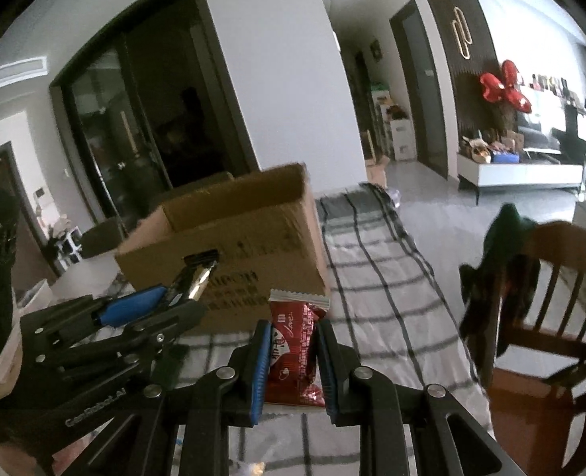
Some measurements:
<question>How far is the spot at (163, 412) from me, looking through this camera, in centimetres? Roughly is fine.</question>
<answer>About 5 cm</answer>
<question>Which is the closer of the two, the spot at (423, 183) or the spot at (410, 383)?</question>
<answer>The spot at (410, 383)</answer>
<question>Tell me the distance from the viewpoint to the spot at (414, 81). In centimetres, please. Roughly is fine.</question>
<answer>About 242 cm</answer>
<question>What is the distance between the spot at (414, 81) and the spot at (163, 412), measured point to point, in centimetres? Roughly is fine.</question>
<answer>About 356 cm</answer>
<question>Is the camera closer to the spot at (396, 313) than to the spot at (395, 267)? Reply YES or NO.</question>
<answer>YES</answer>
